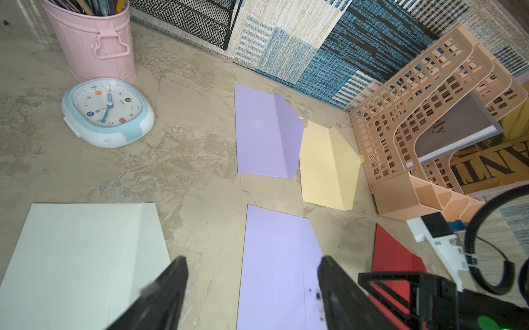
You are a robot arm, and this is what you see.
How much reach is still needed along the approach axis to get level with the purple envelope at (269, 125)? A rough figure will do.
Along where the gripper points, the separation between its tips and the purple envelope at (269, 125) is 35 centimeters.
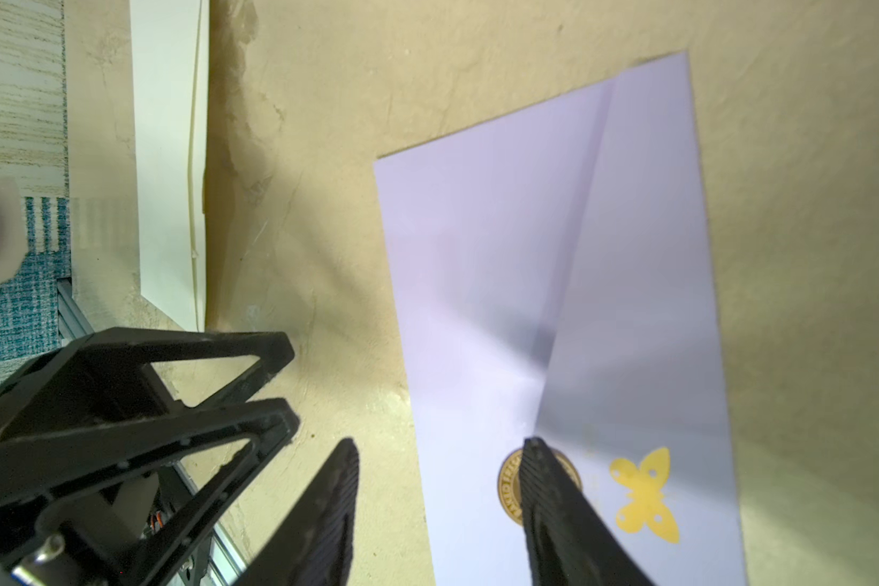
How much reach is still needed along the approach axis to get level with the round gold seal? A rough figure will do.
Along where the gripper points, the separation between its tips and the round gold seal is 2 centimeters.
